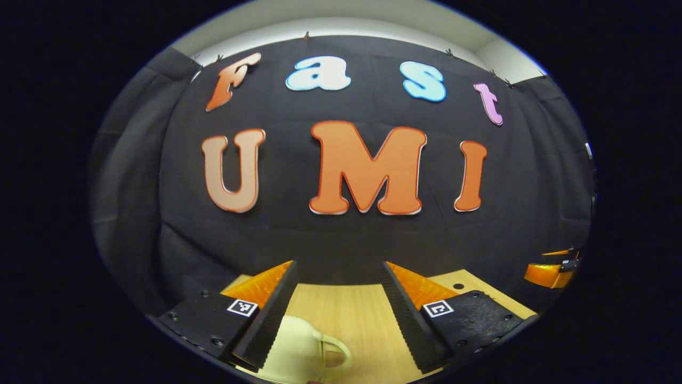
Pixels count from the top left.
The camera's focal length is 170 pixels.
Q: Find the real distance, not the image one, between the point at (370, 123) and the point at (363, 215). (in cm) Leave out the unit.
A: 23.6
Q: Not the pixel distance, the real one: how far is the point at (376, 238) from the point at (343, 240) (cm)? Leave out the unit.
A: 8.4
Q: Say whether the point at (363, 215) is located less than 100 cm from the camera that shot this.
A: Yes.
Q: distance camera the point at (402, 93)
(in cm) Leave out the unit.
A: 30.2
